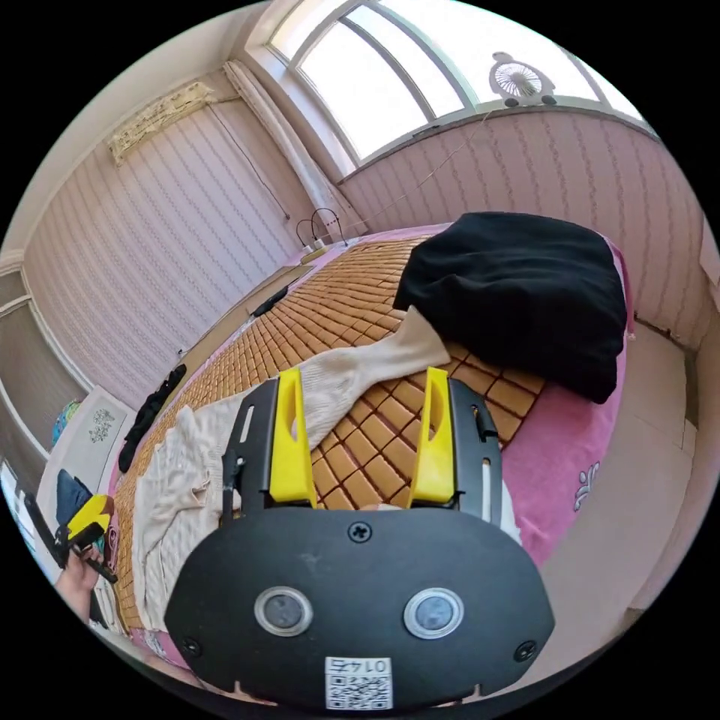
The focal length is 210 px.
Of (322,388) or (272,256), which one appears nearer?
(322,388)

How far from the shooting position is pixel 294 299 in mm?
670

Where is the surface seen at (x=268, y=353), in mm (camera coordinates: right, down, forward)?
(-220, -32, 465)

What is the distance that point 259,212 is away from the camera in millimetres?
1287

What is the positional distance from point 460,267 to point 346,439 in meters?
0.24

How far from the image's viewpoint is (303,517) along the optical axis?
46 millimetres

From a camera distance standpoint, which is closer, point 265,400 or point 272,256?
point 265,400

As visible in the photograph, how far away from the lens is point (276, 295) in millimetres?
803

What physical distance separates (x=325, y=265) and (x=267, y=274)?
104.7cm

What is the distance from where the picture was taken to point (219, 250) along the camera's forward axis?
50.40 inches

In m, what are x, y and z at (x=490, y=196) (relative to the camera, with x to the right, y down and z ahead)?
(0.561, -0.740, 0.629)

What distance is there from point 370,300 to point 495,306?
0.28 m

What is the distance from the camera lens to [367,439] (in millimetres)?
204

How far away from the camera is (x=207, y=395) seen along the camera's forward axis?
0.50m

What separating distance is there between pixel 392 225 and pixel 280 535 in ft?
5.00

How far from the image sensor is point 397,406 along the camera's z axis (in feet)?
0.69

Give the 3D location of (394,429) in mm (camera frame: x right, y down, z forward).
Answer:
(31, 59, 196)

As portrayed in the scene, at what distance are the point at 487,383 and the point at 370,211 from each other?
1.51m

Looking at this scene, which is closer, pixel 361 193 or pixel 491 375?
pixel 491 375

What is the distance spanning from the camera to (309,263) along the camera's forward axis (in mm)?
1043

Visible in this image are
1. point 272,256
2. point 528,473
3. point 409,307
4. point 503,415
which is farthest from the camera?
point 272,256

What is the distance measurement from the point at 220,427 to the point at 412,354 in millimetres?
374

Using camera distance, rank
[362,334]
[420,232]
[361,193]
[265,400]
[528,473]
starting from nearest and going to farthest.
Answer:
[265,400], [528,473], [362,334], [420,232], [361,193]
